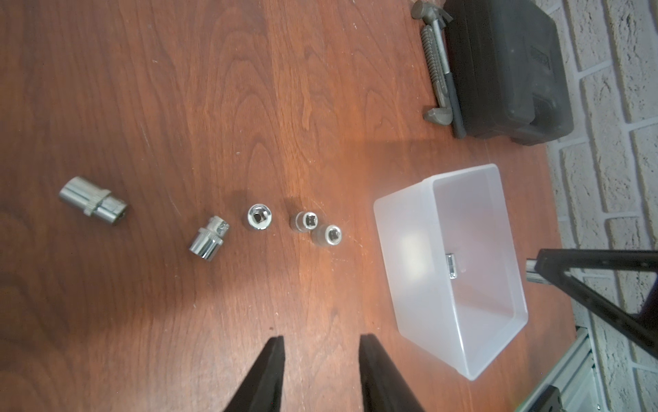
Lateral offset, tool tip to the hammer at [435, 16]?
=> 14.6 cm right
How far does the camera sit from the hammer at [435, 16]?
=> 30.2 cm
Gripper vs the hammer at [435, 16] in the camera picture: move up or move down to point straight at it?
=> up
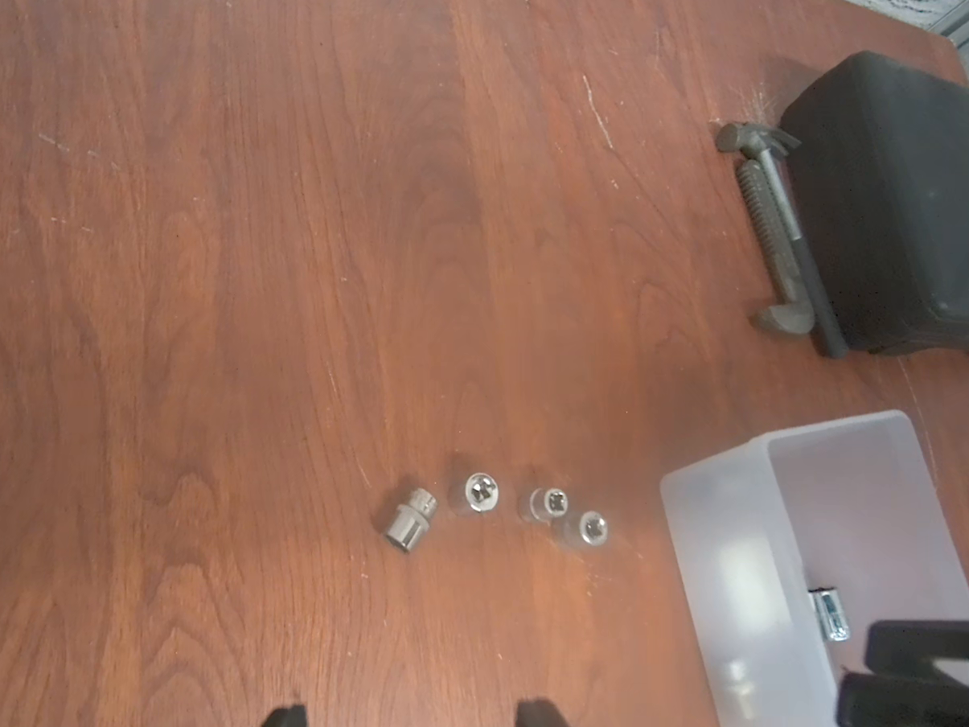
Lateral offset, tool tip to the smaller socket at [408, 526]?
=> 0.3 cm left
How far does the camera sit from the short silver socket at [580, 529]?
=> 25.6 cm
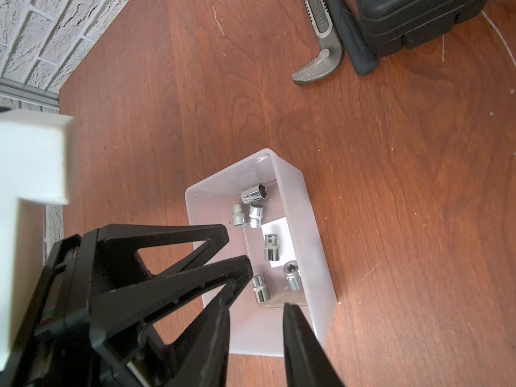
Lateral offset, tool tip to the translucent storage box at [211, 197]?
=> 5.4 cm left
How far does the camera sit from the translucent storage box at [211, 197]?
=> 25.5 cm
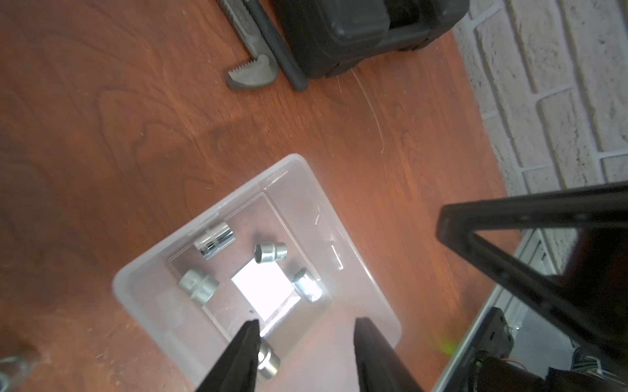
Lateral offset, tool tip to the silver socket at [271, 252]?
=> 3.3 cm left
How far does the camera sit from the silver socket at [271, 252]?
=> 19.3 cm
